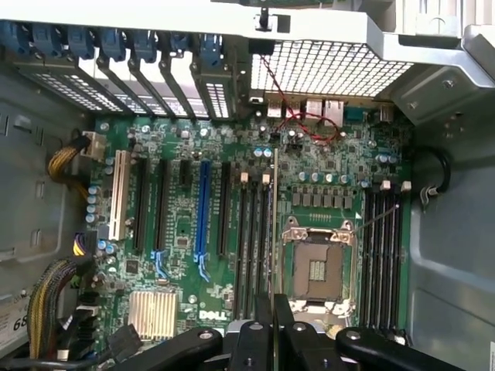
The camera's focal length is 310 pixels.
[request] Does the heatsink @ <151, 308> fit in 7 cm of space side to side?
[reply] yes
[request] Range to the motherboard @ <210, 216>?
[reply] 30.3 cm
